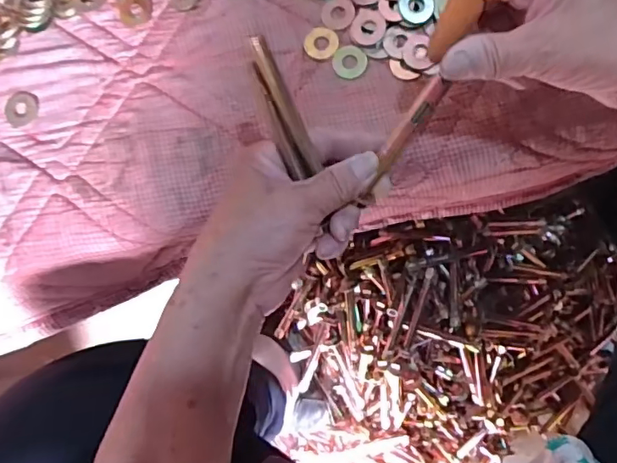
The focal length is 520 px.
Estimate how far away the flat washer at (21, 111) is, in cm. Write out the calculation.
Opposite edges: (20, 91), (20, 127)
Real span ≈ 2.6 cm
Span in the image = 127 − 91 = 36 px
Distance = focal length × real span ÷ span in the image = 520 × 2.6 ÷ 36 = 37.6 cm
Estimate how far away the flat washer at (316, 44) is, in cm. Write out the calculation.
Opposite edges: (303, 44), (339, 44)
Real span ≈ 2.6 cm
Span in the image = 339 − 303 = 36 px
Distance = focal length × real span ÷ span in the image = 520 × 2.6 ÷ 36 = 37.6 cm
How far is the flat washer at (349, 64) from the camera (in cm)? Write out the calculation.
Opposite edges: (331, 62), (368, 62)
Real span ≈ 2.6 cm
Span in the image = 368 − 331 = 37 px
Distance = focal length × real span ÷ span in the image = 520 × 2.6 ÷ 37 = 36.5 cm
